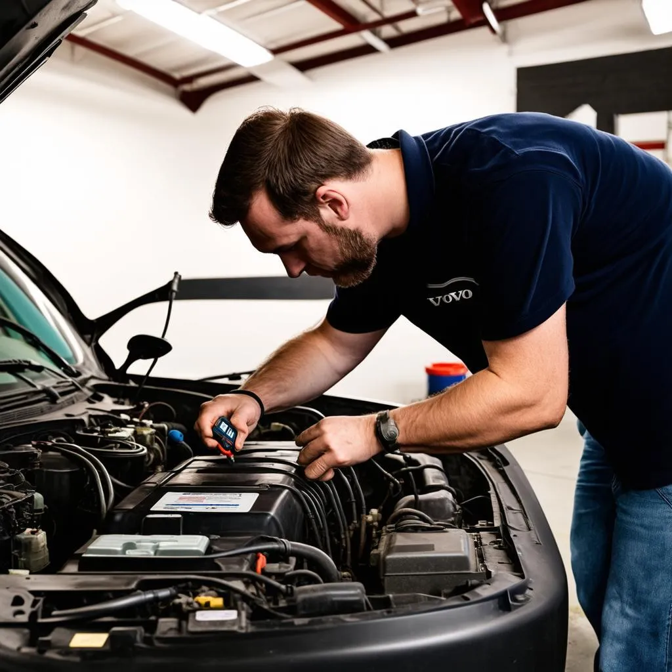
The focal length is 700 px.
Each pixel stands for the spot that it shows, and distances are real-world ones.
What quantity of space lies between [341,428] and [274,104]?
6.63 metres

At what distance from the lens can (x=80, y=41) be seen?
6.93m

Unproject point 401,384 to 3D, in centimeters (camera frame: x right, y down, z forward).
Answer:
(64, 47, 681)

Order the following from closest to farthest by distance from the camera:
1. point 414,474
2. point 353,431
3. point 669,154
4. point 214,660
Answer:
point 214,660
point 353,431
point 414,474
point 669,154

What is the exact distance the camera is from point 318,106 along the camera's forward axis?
24.0ft

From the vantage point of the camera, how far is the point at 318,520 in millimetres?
1482

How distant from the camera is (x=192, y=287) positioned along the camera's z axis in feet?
27.0

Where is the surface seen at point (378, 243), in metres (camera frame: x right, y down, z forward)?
(0.09, -0.20, 1.52)

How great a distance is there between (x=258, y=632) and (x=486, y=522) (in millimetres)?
685

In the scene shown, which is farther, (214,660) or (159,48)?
(159,48)

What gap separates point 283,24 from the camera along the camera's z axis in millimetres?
6621

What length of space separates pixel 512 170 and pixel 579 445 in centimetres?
419

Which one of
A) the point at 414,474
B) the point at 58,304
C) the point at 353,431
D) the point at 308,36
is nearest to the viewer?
the point at 353,431

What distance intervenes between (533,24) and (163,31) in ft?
11.5

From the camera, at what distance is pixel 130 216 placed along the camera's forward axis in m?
7.75

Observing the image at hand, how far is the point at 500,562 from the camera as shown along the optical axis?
4.07 ft

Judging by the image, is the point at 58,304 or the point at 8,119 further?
the point at 8,119

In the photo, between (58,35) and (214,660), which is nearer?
(214,660)

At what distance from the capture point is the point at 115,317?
2398 mm

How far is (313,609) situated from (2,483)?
77 centimetres

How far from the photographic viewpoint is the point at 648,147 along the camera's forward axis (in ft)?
19.0

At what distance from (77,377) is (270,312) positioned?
18.3ft

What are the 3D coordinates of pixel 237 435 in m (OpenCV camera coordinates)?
(-0.23, 0.23, 1.64)
